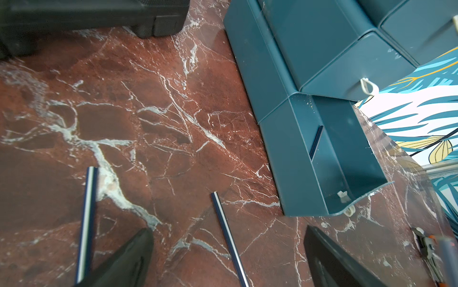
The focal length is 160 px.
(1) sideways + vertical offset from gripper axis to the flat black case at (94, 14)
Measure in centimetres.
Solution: Left by 11.9 cm and up by 11.8 cm.
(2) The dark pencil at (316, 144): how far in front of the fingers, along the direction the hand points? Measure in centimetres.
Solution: 19.8 cm.
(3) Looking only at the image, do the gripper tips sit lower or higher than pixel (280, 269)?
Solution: Higher.
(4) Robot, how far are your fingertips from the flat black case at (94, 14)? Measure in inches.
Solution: 7.9 in.
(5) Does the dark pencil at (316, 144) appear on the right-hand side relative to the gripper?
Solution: Yes.
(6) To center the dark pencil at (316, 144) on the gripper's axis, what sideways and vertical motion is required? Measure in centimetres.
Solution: Right by 16.0 cm and down by 4.6 cm.
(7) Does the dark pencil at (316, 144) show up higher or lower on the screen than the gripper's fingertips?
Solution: Higher.
